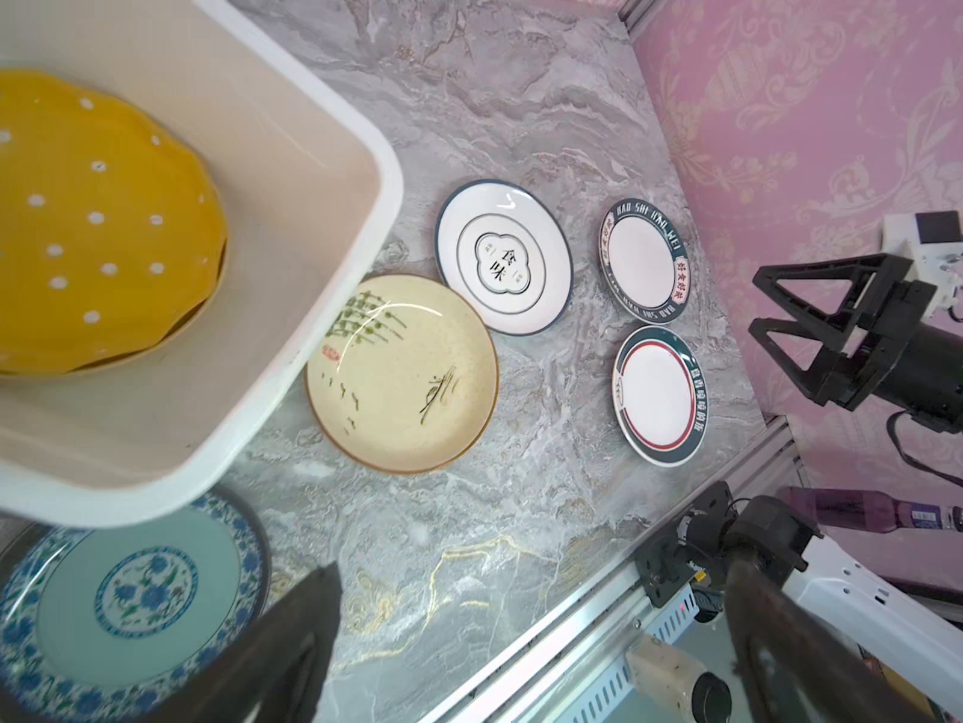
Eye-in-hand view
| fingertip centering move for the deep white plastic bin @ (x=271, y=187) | Left by 8.0 in and up by 2.1 in. |
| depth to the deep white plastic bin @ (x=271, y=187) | 12.7 in. |
